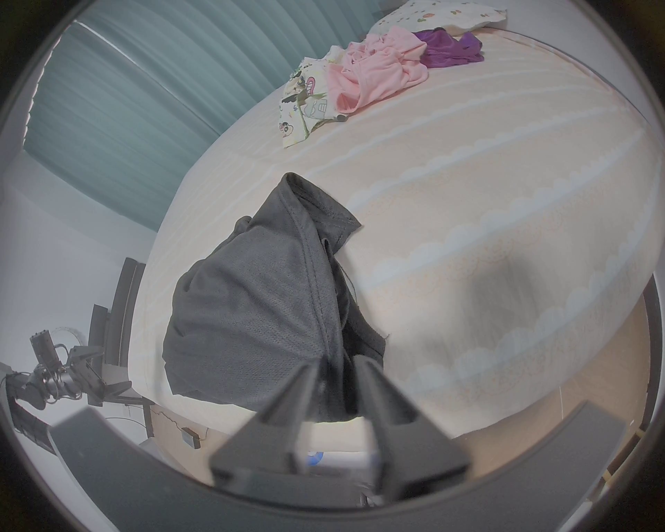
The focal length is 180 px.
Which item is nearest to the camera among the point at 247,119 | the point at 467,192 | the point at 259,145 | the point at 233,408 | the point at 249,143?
the point at 467,192

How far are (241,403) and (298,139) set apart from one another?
14.87 inches

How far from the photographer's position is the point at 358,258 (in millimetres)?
140

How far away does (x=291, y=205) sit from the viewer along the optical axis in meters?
0.191

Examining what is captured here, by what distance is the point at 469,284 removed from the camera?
3.76 inches

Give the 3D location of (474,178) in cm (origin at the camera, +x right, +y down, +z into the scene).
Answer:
(11.8, -7.3, 11.5)

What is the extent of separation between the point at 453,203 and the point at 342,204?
0.098 meters

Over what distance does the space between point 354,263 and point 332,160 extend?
145 millimetres

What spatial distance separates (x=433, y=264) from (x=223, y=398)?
23.5cm

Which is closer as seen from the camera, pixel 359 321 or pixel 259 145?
pixel 359 321

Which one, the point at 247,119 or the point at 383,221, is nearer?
the point at 383,221

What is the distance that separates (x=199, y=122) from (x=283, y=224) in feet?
5.622

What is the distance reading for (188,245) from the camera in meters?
0.354

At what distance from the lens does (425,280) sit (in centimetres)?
11.1

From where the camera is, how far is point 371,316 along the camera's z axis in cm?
12.0

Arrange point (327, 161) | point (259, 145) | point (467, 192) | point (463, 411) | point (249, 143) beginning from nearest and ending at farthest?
1. point (463, 411)
2. point (467, 192)
3. point (327, 161)
4. point (259, 145)
5. point (249, 143)

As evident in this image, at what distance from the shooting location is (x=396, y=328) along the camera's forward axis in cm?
10.9

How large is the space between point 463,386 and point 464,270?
0.071m

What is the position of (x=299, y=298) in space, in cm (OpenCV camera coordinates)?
(-2.8, 2.7, 15.0)

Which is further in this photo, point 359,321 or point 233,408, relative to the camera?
point 233,408

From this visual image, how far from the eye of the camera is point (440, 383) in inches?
3.36

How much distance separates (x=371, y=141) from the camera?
0.604 ft

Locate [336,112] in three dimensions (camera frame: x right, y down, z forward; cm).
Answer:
(0.7, -23.4, 22.2)
